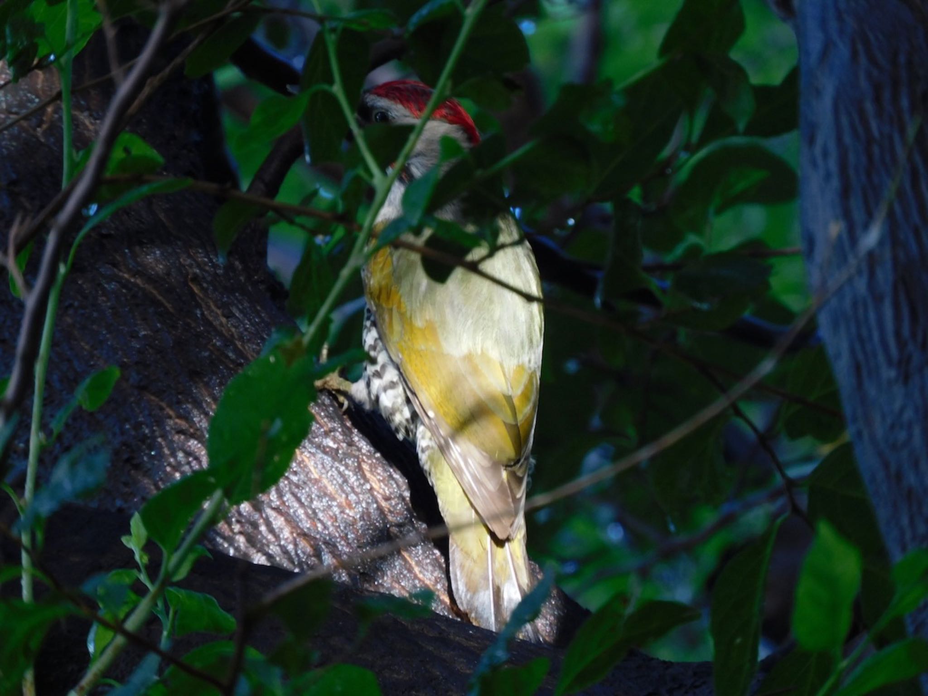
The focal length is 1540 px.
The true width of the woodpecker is 0.103 meters.
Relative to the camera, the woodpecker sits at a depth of 0.809 meters.
